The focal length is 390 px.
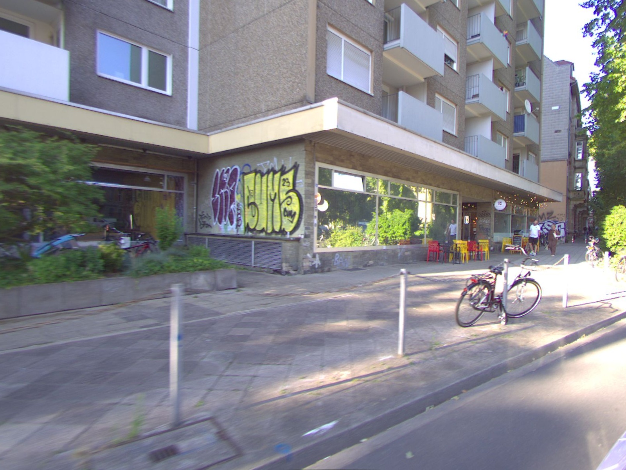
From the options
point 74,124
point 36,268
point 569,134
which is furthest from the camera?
point 569,134

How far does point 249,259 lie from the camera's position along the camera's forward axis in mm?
11230

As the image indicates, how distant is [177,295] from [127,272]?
913mm

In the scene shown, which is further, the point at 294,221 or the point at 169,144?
the point at 169,144

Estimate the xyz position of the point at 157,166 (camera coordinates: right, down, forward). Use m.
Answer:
(-5.05, -2.14, 12.89)

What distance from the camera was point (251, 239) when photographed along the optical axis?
11.1 m

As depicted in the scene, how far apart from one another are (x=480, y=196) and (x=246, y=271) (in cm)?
1390

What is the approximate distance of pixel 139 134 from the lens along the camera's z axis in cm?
1124

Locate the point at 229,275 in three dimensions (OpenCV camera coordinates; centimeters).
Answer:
(-204, 96, 968)

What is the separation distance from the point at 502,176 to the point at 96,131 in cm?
1608

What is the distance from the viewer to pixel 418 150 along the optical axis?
11.8 metres

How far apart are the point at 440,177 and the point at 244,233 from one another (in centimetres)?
881

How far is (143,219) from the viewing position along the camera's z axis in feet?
54.0

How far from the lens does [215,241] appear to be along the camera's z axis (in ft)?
41.0

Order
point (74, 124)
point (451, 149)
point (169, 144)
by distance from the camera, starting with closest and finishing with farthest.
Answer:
1. point (74, 124)
2. point (169, 144)
3. point (451, 149)

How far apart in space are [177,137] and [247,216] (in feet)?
10.2

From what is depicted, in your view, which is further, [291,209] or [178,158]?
[178,158]

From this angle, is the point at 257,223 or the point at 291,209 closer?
the point at 291,209

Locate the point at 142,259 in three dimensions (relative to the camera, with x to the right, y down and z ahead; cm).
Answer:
(-300, 42, 703)

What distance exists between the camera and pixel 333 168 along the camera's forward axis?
11.1 meters

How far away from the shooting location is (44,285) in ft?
18.9

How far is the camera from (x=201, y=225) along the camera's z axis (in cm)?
1391

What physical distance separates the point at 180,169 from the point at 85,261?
25.2 feet
